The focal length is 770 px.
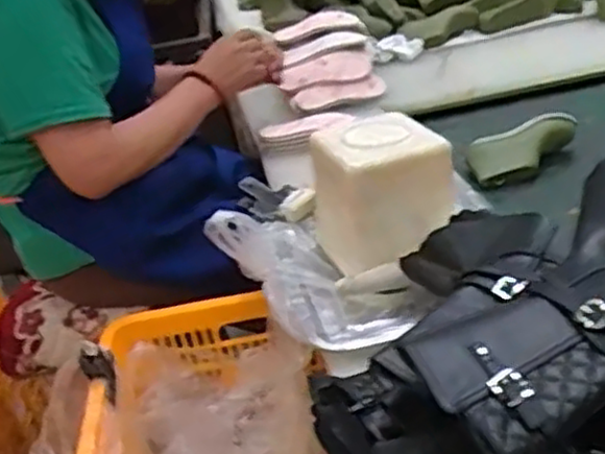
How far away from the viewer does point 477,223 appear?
73.7 cm

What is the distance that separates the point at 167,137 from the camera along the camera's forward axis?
114.6cm

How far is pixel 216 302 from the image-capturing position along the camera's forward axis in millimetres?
1162

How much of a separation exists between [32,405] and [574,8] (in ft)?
4.838

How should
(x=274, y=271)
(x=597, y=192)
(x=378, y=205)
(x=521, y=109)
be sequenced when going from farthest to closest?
(x=521, y=109) > (x=274, y=271) > (x=378, y=205) > (x=597, y=192)

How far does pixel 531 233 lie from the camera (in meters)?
0.672

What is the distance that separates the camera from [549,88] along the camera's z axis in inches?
58.54

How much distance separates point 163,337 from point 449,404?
29.11 inches

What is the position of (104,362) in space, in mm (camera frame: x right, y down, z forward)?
(-269, 184, 1038)

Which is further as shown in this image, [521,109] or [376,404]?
[521,109]

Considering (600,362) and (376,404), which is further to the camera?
(376,404)

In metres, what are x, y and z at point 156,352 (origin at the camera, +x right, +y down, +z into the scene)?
(-0.217, 0.187, 1.142)

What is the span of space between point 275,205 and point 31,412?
0.930 metres

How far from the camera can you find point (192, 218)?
121.9 cm

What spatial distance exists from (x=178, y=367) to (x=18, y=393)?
64.3cm

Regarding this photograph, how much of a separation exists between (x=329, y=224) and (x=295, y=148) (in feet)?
1.312

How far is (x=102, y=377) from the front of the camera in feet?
3.402

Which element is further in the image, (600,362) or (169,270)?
(169,270)

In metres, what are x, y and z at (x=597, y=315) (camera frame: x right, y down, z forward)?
(0.200, 0.060, 0.520)

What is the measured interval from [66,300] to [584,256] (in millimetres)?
923

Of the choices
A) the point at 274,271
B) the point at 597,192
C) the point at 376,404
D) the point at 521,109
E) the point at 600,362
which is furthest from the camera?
the point at 521,109

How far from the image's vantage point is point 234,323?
3.858 feet

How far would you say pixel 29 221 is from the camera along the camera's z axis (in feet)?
4.147
